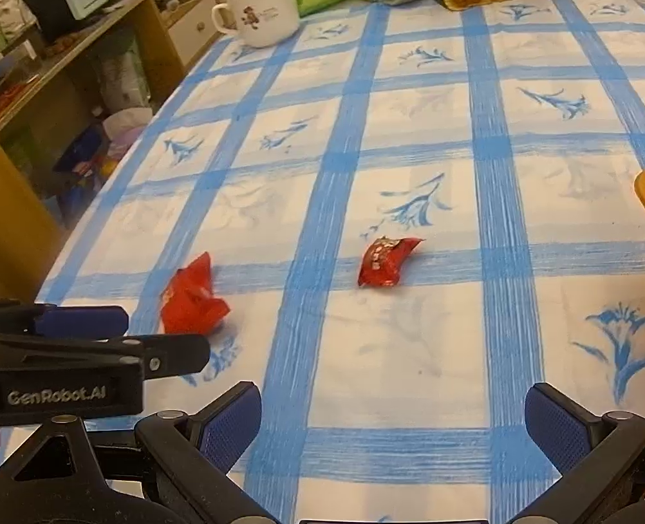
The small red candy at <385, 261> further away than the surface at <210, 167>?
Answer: Nope
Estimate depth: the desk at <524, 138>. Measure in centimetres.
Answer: 32.5 cm
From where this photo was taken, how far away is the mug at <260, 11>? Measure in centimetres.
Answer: 53.5 cm
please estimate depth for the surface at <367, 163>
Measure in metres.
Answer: 0.355 m
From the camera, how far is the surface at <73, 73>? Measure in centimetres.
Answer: 123.1 cm
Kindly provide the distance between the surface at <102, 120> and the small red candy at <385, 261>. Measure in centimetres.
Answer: 126.3 cm
